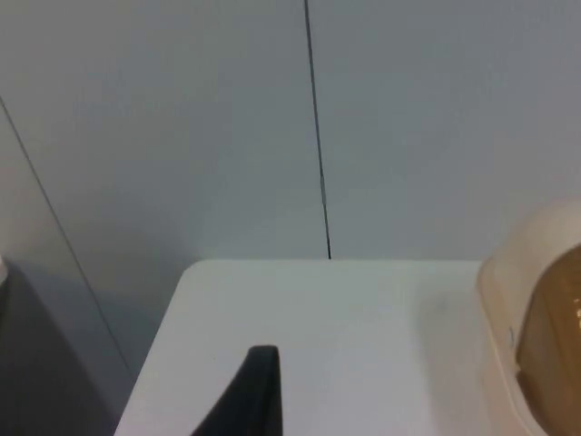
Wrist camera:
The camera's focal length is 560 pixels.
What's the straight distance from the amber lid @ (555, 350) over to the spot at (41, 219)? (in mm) 686 millimeters.
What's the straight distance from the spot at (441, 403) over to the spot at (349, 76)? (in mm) 363 millimeters.
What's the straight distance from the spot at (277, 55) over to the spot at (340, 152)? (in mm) 139 millimeters.
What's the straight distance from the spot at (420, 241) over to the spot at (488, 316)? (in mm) 242 millimeters.
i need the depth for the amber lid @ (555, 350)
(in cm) 42.5 centimeters.
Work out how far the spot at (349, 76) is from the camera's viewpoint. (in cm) 61.0 centimeters.
